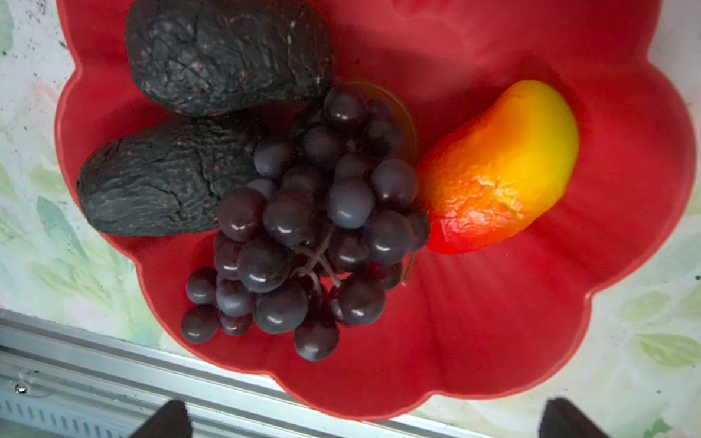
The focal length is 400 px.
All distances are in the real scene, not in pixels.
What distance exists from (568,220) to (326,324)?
112 mm

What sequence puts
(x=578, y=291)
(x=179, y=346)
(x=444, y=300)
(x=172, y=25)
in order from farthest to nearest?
(x=179, y=346)
(x=444, y=300)
(x=578, y=291)
(x=172, y=25)

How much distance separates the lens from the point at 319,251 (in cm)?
15.1

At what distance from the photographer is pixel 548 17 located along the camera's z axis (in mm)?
142

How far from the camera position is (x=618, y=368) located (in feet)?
0.763

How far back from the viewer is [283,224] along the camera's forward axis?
13.5 cm

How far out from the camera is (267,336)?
225mm

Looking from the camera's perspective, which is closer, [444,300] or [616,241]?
[616,241]

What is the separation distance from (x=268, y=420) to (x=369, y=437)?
7.8 cm

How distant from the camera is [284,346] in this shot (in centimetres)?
22.4

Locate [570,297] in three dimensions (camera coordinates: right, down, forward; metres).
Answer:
(0.094, 0.031, 0.168)

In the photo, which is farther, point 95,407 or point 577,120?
point 95,407

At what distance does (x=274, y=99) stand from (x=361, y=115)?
35 mm

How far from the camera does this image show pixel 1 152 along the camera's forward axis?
0.252 meters

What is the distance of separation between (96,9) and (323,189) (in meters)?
0.112

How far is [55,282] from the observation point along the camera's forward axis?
0.295 m

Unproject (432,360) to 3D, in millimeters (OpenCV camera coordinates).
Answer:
(42, 67, 207)

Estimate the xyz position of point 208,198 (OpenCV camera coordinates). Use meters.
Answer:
(-0.061, -0.009, 0.173)

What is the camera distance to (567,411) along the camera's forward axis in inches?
3.43

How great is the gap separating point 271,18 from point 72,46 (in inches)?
3.26

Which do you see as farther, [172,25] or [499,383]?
[499,383]

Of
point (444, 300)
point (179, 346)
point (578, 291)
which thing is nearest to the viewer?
point (578, 291)

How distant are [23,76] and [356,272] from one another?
0.220 metres
